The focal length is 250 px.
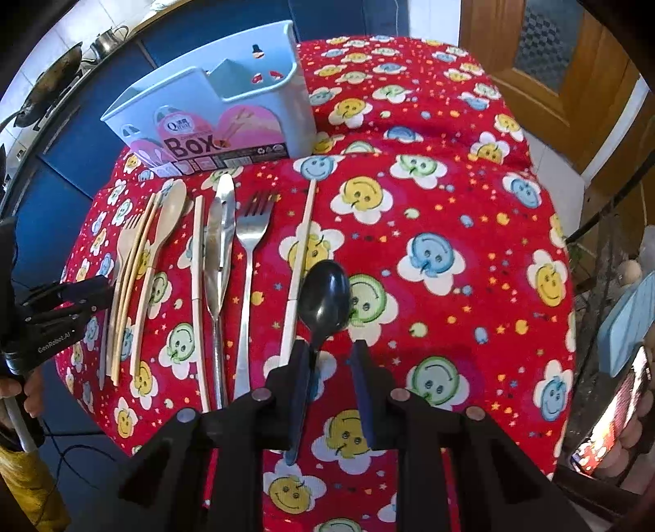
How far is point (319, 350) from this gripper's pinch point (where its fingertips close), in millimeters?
7

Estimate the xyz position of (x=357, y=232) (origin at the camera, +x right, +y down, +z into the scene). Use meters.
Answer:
(0.018, -0.032, 0.152)

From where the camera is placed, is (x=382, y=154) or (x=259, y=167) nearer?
(x=382, y=154)

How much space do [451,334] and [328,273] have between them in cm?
7.5

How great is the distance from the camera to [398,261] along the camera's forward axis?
0.464ft

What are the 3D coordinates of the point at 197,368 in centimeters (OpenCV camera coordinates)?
(-8.4, 5.4, 13.9)

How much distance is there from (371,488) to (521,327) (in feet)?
0.416

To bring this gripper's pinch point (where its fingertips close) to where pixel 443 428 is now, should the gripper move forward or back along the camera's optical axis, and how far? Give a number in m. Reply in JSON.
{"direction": "back", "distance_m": 0.067}

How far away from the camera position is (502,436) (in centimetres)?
5.1

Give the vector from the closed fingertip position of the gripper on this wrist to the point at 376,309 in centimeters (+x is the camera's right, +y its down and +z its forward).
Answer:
(2.5, -2.2, 0.6)

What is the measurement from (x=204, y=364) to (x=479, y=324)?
0.169m

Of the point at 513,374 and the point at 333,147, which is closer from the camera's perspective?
the point at 513,374

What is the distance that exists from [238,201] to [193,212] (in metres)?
0.046

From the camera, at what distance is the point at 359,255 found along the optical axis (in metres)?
0.147

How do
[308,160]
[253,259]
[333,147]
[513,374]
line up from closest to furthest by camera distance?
[513,374] < [253,259] < [308,160] < [333,147]

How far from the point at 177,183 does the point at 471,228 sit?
239 mm

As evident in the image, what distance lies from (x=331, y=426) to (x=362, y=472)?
1.33 inches

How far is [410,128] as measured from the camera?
0.619ft

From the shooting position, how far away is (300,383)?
89 millimetres

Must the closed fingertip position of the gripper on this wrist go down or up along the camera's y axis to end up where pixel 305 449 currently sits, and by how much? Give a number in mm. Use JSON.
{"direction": "down", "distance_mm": 55}

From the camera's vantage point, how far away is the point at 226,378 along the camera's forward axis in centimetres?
13.8

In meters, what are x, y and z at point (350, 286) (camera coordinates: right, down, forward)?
(0.012, 0.001, 0.142)

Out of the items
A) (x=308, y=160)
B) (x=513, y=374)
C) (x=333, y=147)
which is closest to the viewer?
(x=513, y=374)

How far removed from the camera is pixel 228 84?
5.42 inches

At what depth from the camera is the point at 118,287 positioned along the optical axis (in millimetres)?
179

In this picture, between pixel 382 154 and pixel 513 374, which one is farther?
pixel 382 154

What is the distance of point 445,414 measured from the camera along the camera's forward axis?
68 mm
